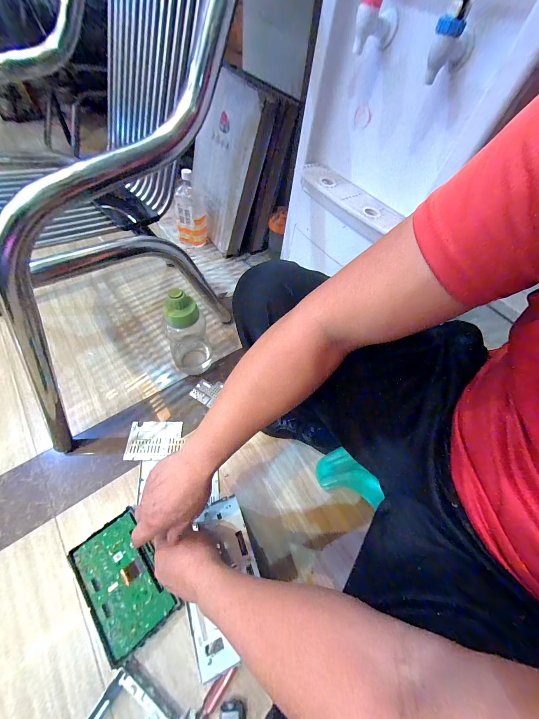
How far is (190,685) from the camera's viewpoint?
454 millimetres

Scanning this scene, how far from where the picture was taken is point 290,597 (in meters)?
0.251

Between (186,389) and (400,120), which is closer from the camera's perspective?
(400,120)

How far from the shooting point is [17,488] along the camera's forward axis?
22.58 inches

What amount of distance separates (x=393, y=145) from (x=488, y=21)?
0.129m

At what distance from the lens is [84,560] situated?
49.2 centimetres

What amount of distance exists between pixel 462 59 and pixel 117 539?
906 millimetres

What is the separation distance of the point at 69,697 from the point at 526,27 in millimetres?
1040

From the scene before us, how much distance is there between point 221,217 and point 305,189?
47.9 centimetres

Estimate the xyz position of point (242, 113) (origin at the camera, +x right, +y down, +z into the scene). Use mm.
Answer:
(-71, -656, 685)

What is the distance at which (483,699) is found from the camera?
0.148 meters

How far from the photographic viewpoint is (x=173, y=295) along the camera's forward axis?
537 mm

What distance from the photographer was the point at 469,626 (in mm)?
242

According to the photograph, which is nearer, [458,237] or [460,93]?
[458,237]

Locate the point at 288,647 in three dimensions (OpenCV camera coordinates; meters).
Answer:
(0.016, 0.246, 0.219)

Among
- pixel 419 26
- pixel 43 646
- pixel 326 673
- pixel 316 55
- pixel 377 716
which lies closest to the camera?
pixel 377 716

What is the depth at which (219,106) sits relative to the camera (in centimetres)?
73.3

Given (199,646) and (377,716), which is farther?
(199,646)

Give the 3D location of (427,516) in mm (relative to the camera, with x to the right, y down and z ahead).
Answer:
(195, 194, 318)

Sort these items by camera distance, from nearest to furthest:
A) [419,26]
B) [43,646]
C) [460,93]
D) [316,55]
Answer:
[460,93], [419,26], [316,55], [43,646]

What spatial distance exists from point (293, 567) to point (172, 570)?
31.1 cm

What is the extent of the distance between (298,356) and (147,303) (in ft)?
2.567

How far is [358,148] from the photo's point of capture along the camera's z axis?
42.0cm
